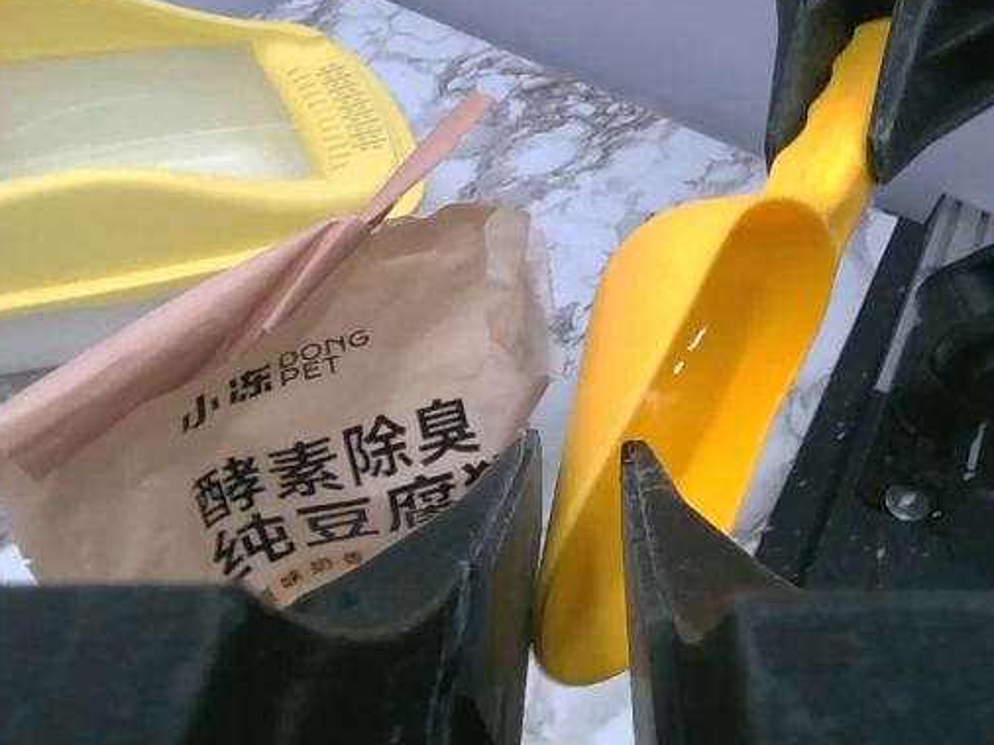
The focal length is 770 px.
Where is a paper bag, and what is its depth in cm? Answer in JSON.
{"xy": [258, 435], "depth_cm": 26.0}
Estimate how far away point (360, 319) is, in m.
0.268
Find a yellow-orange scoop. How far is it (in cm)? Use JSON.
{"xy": [708, 392], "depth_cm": 20.7}
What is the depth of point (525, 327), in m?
0.308
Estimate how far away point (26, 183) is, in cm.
41.5
